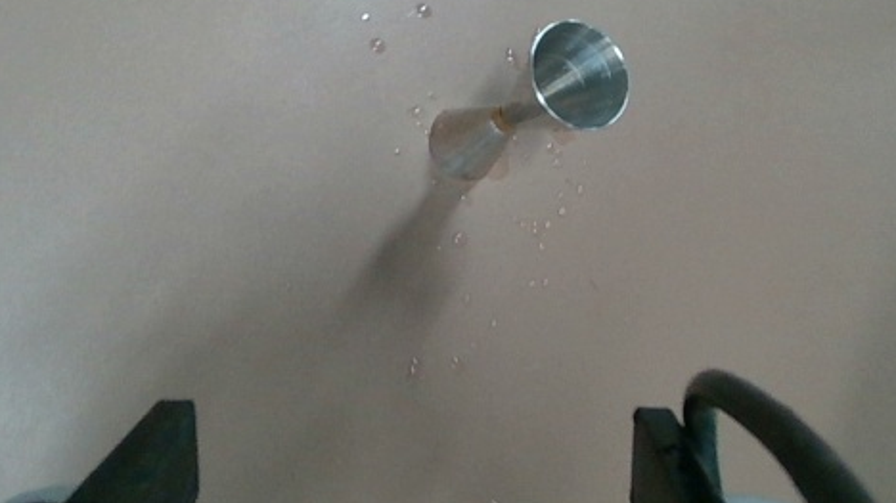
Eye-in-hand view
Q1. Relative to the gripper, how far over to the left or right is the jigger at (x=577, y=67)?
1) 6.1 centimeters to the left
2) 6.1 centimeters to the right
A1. 2)

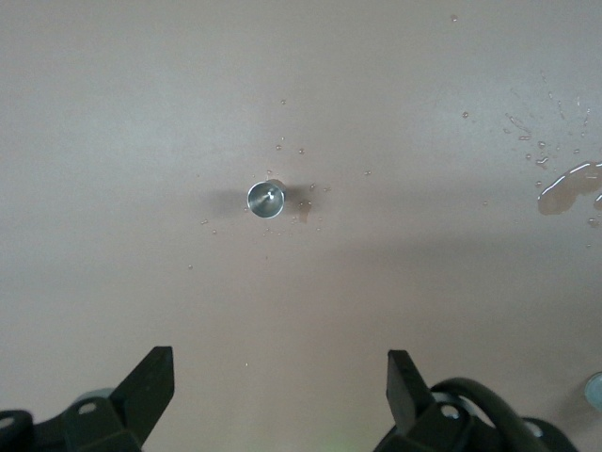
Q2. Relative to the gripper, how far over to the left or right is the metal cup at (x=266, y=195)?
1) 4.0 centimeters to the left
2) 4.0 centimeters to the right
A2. 1)

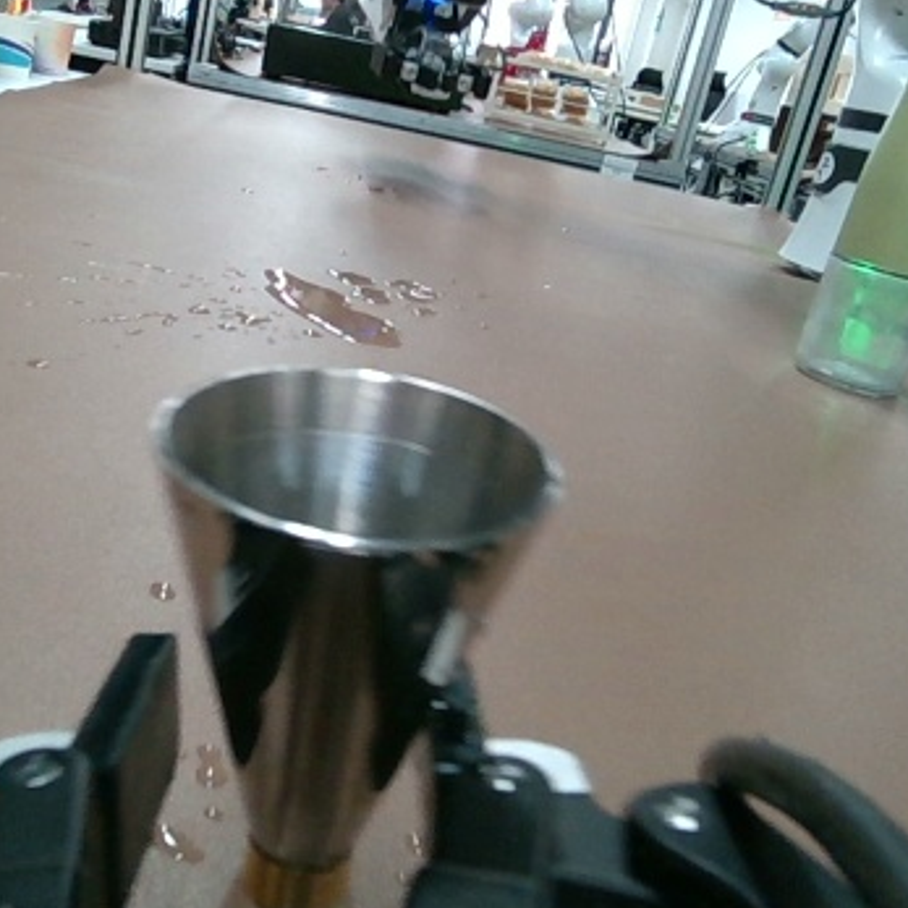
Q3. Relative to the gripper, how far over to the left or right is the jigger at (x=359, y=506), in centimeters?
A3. 1.1 centimeters to the right

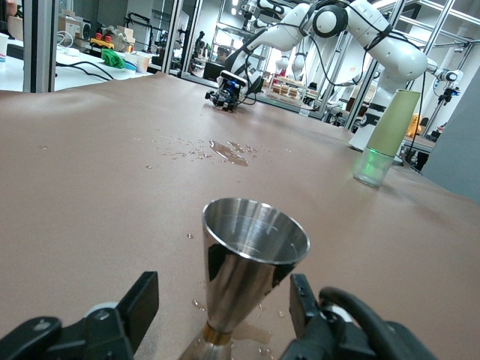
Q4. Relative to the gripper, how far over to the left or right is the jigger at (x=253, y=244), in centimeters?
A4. 1.6 centimeters to the right

